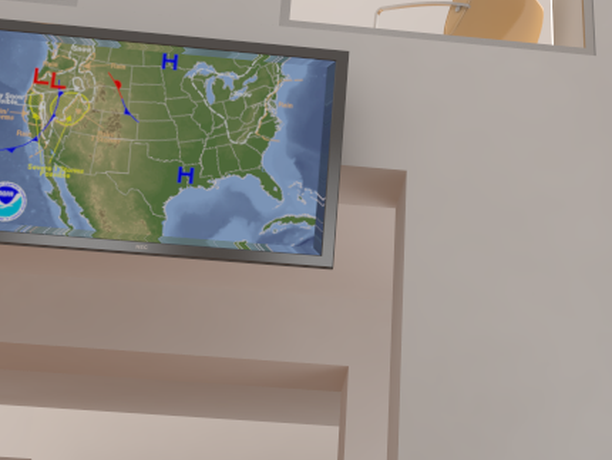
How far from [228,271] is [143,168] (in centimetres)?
240

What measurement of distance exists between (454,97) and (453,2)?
472mm

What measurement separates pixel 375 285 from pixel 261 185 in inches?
99.2

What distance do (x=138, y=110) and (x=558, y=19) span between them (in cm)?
180

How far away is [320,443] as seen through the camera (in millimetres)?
10912

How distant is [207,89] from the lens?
466 cm

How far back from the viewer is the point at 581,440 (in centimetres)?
444

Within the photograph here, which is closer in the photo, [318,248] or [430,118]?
[318,248]

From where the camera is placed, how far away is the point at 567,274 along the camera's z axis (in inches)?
185

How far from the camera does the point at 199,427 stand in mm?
10908

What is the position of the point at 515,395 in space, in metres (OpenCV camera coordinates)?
(0.75, 0.59, 4.49)

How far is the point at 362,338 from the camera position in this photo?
7135 mm

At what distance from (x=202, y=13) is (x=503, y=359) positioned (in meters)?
1.81

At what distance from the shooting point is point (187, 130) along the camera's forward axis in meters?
4.64

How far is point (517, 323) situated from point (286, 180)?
3.25ft

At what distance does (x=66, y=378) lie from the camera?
29.4 feet

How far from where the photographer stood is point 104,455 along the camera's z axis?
35.4ft

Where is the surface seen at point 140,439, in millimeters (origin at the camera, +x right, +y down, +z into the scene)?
(-1376, 1741, 10845)

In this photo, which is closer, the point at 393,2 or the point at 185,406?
the point at 393,2

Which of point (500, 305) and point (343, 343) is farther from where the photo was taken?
point (343, 343)

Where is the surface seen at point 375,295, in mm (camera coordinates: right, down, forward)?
(393, 368, 7171)

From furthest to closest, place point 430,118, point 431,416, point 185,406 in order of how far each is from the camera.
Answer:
point 185,406 → point 430,118 → point 431,416

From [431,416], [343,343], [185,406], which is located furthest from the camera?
[185,406]
